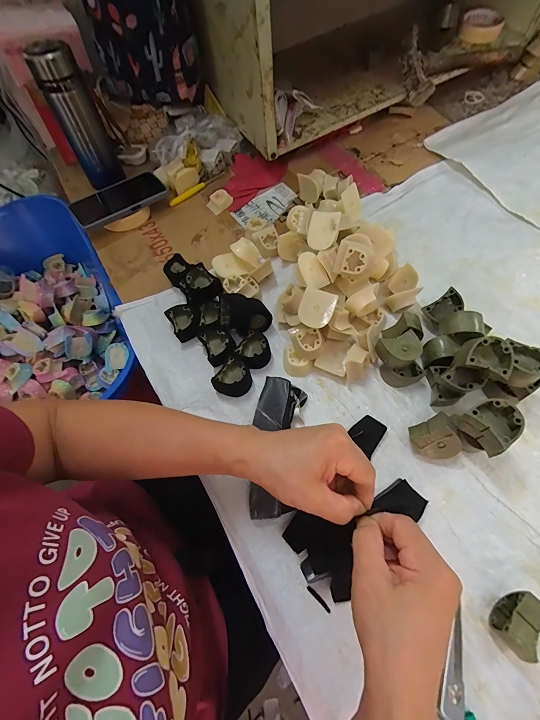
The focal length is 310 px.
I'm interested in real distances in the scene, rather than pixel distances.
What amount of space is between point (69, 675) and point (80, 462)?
152mm

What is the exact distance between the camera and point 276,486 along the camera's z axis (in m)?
0.257

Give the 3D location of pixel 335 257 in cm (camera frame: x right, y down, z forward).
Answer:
(8.6, -13.4, 40.7)

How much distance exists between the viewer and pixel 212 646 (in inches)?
13.98

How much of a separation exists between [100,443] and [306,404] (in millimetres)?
239

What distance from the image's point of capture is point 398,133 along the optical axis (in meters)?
0.608

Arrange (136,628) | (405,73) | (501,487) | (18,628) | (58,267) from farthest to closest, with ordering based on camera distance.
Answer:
(58,267)
(405,73)
(501,487)
(136,628)
(18,628)

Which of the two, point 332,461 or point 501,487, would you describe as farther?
point 501,487

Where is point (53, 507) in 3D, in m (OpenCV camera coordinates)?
(-0.157, 0.107, 0.224)

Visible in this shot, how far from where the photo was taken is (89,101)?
525 millimetres

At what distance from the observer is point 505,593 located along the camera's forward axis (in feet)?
0.993

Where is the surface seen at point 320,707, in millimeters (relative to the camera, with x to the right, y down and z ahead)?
(46, 315, 280)

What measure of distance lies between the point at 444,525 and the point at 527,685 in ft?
0.438

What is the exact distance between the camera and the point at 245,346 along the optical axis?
427mm

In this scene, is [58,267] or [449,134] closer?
[449,134]

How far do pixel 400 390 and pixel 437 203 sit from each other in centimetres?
35.7

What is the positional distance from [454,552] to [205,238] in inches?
22.33

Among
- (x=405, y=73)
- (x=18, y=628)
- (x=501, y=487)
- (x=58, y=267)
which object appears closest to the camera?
(x=18, y=628)

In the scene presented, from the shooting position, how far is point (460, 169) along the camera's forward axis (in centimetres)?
55.6

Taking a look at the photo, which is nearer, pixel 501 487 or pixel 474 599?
pixel 474 599

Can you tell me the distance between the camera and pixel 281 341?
0.452 m

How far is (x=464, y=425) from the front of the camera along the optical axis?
1.130ft

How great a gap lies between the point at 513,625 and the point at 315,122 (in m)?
0.763
